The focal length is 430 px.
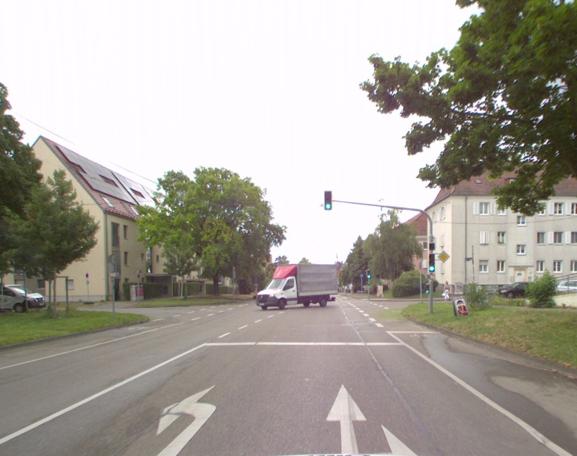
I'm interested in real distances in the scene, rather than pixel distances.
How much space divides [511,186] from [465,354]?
20.8 ft

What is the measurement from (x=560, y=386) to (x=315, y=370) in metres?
4.19

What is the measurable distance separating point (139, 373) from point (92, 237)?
15.8 meters

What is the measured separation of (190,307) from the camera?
33.7 m

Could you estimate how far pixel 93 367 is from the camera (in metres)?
8.98

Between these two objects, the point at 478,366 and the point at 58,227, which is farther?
the point at 58,227

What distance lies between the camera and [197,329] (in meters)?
17.1

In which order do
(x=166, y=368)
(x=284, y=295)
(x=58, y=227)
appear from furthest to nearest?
(x=284, y=295) > (x=58, y=227) > (x=166, y=368)

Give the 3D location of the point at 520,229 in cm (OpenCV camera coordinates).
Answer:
(2362, 9, 4221)

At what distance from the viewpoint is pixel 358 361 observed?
891 cm

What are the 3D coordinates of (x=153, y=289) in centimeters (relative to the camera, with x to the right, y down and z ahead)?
(-1483, 690, 4969)

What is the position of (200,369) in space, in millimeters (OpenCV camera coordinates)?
(-1684, 2720, 8326)

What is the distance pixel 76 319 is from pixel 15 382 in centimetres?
1321

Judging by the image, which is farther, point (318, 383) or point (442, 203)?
point (442, 203)

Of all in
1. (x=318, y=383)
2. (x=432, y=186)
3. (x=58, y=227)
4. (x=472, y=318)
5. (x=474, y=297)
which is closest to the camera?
(x=318, y=383)

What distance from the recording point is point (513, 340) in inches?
383

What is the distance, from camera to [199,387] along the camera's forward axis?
6.73 m

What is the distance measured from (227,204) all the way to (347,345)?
36.0 metres

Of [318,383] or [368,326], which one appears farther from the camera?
[368,326]

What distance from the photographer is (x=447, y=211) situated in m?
44.2

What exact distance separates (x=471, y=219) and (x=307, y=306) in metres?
21.2

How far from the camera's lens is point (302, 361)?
900 cm

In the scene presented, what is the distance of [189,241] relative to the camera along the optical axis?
4412 centimetres
